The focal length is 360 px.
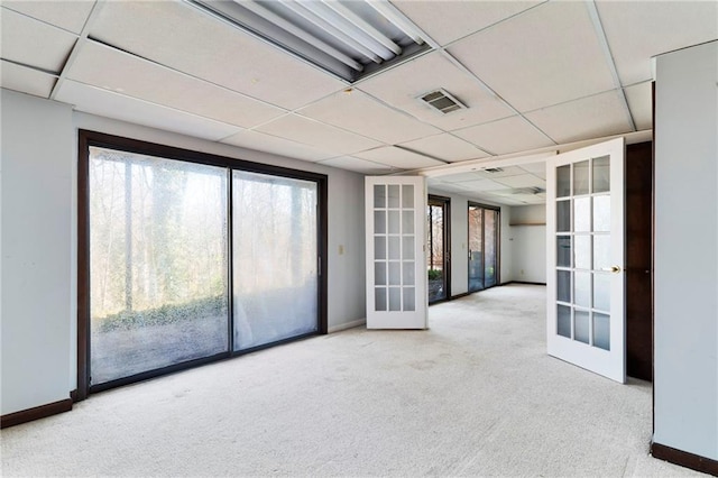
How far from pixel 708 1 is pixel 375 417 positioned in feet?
9.23

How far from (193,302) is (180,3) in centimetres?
274

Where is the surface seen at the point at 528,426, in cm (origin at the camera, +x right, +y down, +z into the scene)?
(114, 126, 238)

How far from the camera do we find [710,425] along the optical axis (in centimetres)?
190

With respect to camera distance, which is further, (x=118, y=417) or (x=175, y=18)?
(x=118, y=417)

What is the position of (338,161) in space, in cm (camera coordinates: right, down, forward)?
(-26, -97, 445)

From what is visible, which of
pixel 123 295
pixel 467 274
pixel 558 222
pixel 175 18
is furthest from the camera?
pixel 467 274

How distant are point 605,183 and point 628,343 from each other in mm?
1520

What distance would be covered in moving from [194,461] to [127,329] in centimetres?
162

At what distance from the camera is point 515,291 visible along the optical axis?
8.50 metres

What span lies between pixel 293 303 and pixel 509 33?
11.9 ft

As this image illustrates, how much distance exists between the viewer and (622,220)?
10.2ft

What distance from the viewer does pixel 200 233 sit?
3.55 metres

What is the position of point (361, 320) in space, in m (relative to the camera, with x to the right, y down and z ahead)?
(0.04, 1.20, 5.28)

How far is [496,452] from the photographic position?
2.10m

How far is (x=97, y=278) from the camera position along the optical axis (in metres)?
2.95

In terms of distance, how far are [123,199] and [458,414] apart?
322 centimetres

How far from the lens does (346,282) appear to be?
5.08 meters

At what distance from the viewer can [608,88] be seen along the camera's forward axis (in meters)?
2.32

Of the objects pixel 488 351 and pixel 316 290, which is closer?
pixel 488 351

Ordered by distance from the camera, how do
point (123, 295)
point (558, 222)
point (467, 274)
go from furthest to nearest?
point (467, 274) > point (558, 222) > point (123, 295)

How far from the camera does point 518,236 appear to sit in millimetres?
10180

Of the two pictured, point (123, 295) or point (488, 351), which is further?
point (488, 351)
